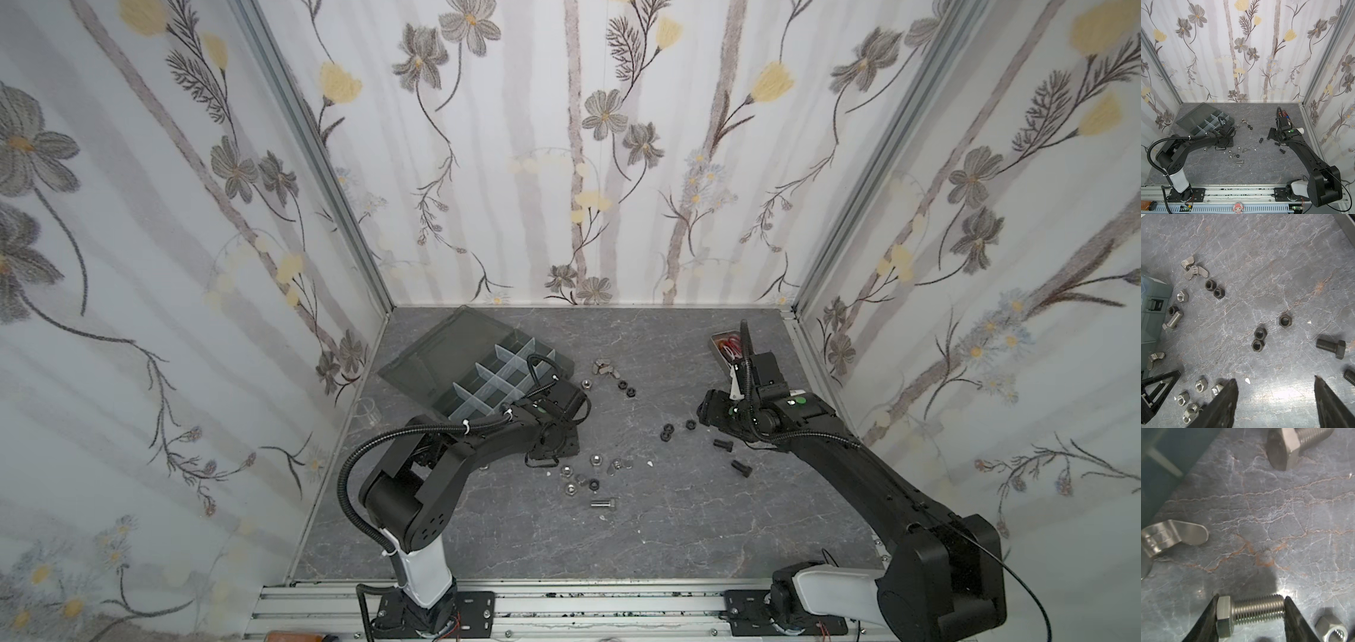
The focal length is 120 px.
quick check: point [1306, 391] or point [1251, 383] closer to cam?
Options: point [1306, 391] | point [1251, 383]
Answer:
point [1306, 391]
Between point [1174, 331] and point [1346, 406], which is nearer the lens?
Options: point [1346, 406] | point [1174, 331]
Answer:
point [1346, 406]
Let me know the depth of point [1259, 391].
Options: 41.4 centimeters | 71.6 centimeters | 23.9 centimeters
Answer:
23.9 centimeters
If I'm looking through this camera, how far away is point [1179, 420]?
Options: 35.5 centimeters | 72.4 centimeters | 8.5 centimeters | 17.4 centimeters
Answer:
35.5 centimeters
